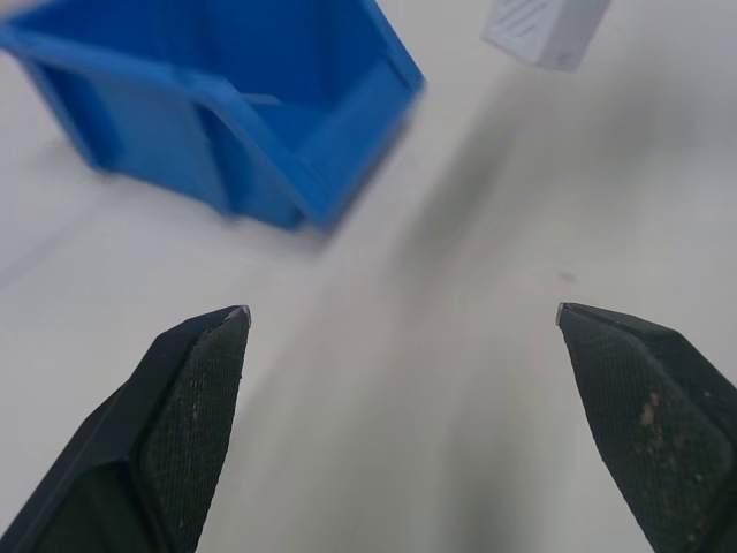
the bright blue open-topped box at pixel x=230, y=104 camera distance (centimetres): 17
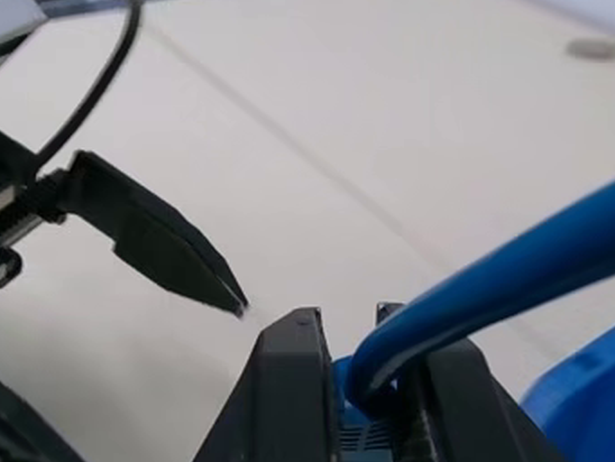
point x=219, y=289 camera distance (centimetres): 22
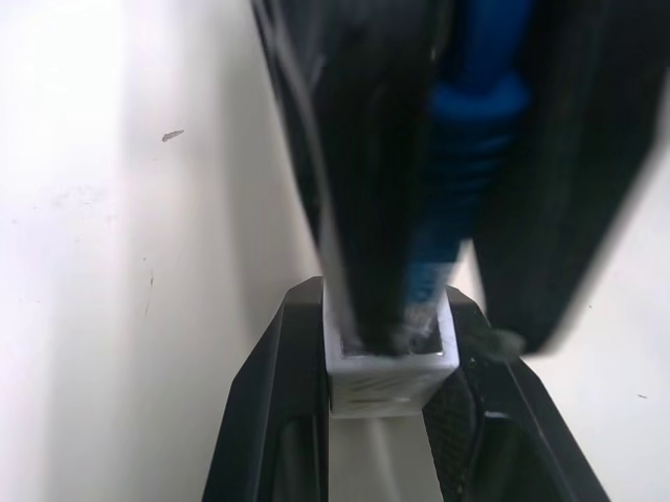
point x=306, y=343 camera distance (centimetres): 7
